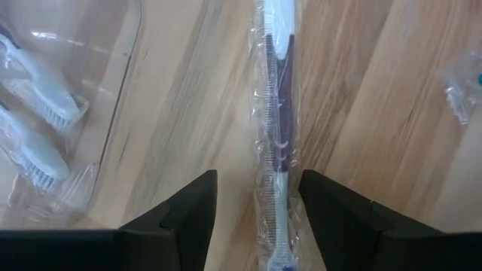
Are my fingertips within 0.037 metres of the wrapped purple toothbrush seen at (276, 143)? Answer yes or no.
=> yes
